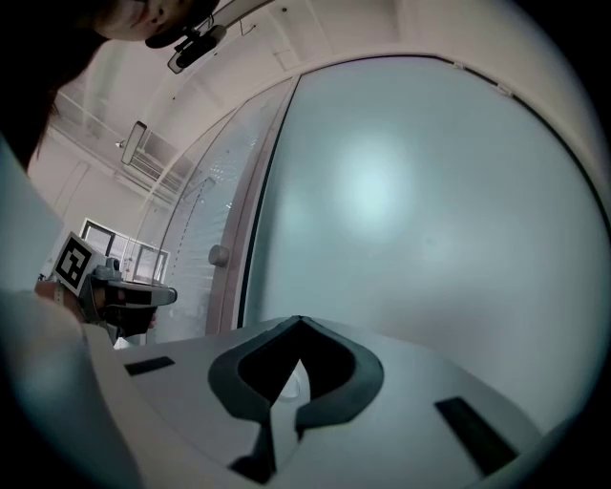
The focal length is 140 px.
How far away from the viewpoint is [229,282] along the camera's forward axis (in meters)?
0.184

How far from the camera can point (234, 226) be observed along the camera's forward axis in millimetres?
211
